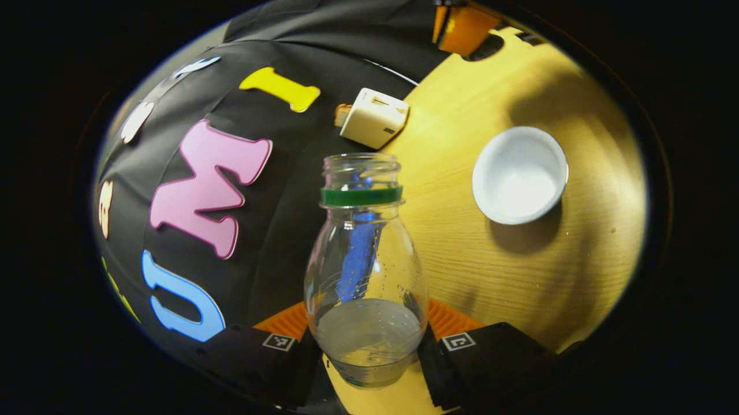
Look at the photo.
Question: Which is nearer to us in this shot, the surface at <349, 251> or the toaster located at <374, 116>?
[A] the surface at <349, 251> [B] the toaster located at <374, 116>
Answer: [A] the surface at <349, 251>

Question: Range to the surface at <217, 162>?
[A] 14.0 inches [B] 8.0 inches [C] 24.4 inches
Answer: [A] 14.0 inches

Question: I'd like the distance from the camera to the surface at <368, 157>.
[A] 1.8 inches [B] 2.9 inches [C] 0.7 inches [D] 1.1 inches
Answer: [B] 2.9 inches

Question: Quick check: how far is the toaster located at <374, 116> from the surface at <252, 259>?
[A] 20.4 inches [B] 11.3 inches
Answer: [A] 20.4 inches

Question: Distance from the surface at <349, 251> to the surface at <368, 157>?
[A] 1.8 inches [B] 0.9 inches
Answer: [A] 1.8 inches

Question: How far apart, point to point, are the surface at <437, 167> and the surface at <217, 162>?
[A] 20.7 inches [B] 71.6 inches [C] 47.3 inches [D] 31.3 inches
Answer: [A] 20.7 inches

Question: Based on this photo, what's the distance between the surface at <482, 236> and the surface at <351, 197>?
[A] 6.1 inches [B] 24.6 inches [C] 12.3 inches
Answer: [A] 6.1 inches

